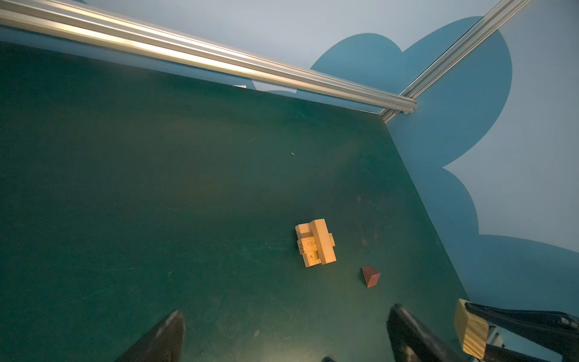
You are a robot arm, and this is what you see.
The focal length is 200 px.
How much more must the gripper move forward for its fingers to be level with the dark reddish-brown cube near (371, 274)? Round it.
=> about 25 centimetres
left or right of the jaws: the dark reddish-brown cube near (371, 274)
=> right
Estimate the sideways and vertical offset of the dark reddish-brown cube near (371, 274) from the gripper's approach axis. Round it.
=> right by 18 centimetres, then down by 23 centimetres
